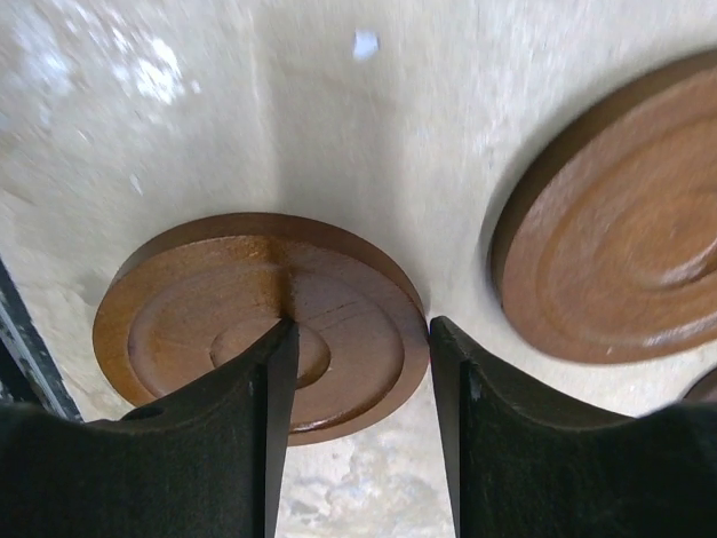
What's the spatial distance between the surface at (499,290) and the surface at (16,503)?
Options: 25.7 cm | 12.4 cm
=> 12.4 cm
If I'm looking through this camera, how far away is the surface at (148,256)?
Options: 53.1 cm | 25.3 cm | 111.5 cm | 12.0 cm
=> 12.0 cm
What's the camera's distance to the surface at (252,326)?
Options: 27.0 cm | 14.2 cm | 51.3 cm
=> 14.2 cm
